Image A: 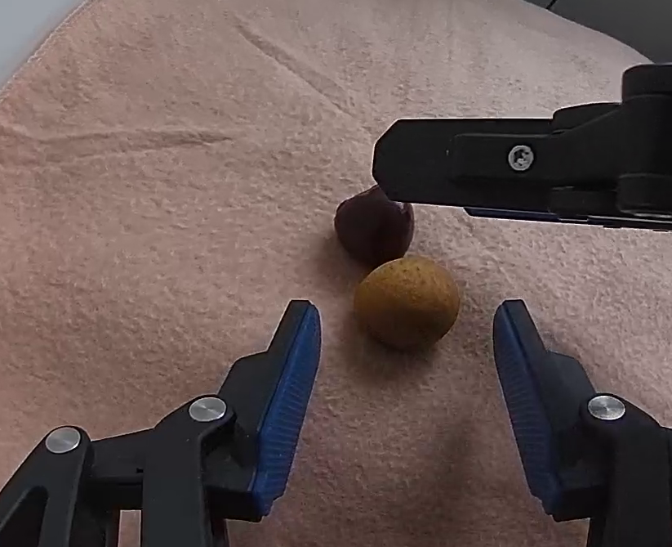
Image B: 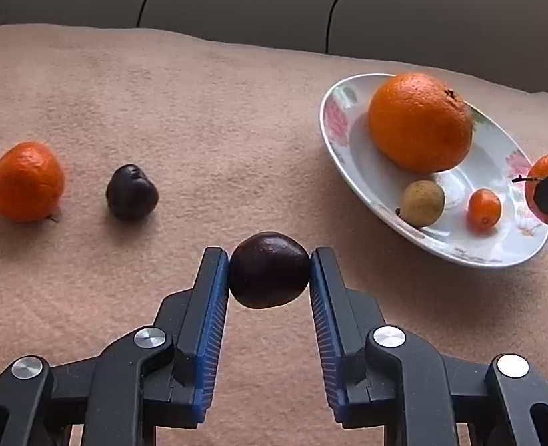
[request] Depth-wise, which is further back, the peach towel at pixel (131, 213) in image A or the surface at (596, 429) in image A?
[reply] The peach towel at pixel (131, 213) in image A
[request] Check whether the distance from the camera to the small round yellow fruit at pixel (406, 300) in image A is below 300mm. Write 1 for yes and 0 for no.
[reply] 1
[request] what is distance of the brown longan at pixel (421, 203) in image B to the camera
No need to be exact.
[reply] 226mm
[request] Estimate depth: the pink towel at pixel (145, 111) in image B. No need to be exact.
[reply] 246mm
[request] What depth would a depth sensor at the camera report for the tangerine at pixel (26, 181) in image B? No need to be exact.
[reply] 162mm
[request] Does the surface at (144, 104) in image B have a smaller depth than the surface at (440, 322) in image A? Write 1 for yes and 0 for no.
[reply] 0
